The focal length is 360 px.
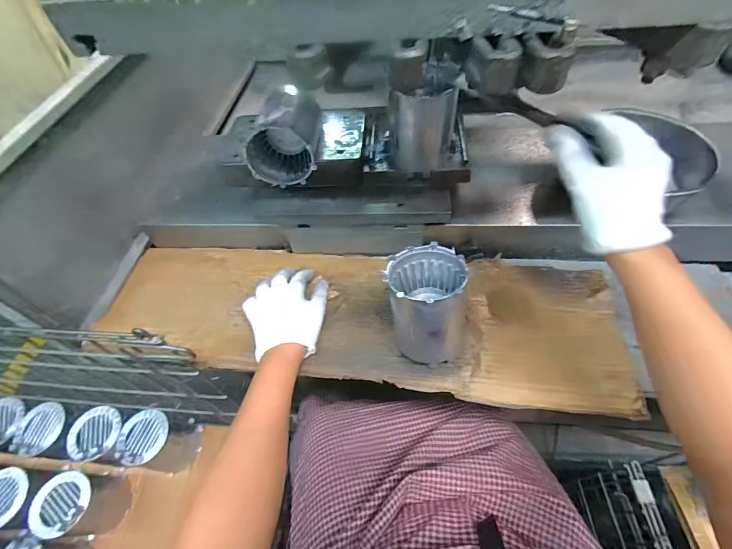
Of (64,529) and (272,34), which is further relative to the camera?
(64,529)

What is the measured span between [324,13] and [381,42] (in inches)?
1.80

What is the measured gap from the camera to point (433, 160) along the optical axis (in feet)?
1.654

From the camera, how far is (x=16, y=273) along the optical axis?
44.4cm

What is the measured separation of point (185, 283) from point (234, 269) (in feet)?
0.255

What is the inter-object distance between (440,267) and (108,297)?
0.539 metres

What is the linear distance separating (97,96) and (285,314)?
43.8 cm

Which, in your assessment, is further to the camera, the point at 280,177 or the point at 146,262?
the point at 146,262

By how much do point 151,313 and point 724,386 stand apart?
642 millimetres

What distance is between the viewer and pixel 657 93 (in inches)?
38.61

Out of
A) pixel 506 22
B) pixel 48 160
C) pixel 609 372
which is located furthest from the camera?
pixel 48 160

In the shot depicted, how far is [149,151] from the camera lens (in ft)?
2.098

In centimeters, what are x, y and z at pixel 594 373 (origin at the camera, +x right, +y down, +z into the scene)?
(28.3, 12.2, 44.3)

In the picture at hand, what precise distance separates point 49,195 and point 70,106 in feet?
0.429

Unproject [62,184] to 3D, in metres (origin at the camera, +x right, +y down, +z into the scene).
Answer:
(-0.429, -0.127, 0.507)

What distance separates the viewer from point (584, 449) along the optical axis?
1.049 meters

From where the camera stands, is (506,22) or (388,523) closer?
(506,22)

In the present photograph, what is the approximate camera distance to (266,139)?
52.1cm

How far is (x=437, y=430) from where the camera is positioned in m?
0.593

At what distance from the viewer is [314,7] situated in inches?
10.33

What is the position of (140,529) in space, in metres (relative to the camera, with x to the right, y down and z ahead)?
(-0.405, 0.459, 0.645)

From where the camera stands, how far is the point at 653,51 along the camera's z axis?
0.936ft

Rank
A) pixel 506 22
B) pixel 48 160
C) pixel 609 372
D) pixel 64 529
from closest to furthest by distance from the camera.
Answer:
1. pixel 506 22
2. pixel 609 372
3. pixel 48 160
4. pixel 64 529
